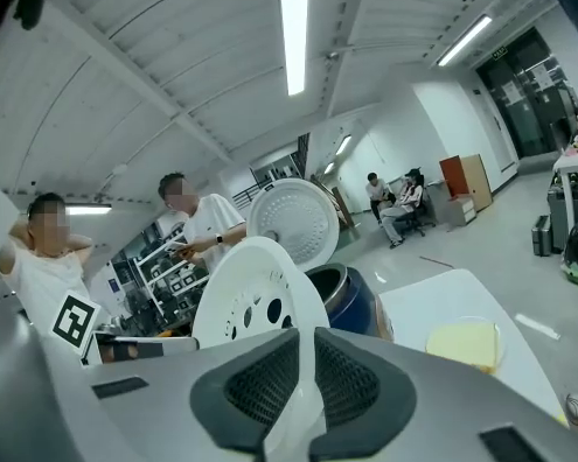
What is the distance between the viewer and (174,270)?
2979 millimetres

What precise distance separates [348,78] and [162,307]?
5048mm

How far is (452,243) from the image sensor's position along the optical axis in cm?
167.0

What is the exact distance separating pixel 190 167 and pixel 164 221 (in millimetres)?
1602

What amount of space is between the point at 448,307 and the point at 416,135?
11.210 ft

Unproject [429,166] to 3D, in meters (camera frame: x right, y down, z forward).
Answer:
(2.477, -1.211, 2.508)

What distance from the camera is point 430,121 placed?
80.85 inches

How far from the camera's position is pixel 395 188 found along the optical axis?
3.21 m

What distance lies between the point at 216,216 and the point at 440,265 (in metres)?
2.18

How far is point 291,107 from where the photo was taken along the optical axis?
2.65m

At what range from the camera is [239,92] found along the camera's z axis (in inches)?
74.65

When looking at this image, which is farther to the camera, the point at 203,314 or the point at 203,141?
the point at 203,141

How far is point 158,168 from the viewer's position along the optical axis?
2.44 meters

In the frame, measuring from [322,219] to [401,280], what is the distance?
70.97 inches

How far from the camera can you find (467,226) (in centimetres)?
173.2

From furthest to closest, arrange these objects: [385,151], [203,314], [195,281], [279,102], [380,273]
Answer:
[385,151] → [195,281] → [279,102] → [380,273] → [203,314]

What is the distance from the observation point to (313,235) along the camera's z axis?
0.47m

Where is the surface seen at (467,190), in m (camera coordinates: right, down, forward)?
(2.639, -0.653, 1.849)

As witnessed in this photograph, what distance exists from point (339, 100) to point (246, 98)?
1.80 metres

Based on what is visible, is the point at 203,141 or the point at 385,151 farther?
the point at 385,151

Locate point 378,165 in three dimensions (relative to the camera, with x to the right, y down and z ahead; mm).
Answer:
(2189, -1669, 3900)

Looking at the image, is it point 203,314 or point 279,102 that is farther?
point 279,102

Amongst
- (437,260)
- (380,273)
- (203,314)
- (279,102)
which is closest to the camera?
(203,314)
